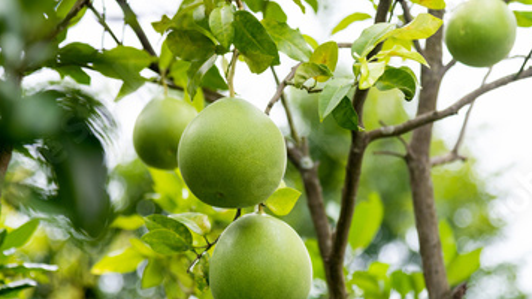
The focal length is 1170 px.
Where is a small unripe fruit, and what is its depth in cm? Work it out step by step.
Location: (232, 154)
Opposite edges: (212, 103), (250, 205)
Apparent size = sqrt((250 - 212)^2 + (205 - 103)^2) = 109 px
True size: about 11.4 cm
Distance from the camera = focal length * true size / apparent size = 1170 * 11.4 / 109 = 122.4 cm
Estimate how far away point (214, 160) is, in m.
1.224
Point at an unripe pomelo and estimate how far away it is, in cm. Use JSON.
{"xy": [260, 272], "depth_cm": 128.4}
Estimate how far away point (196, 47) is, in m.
1.307
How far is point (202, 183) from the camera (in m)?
1.236
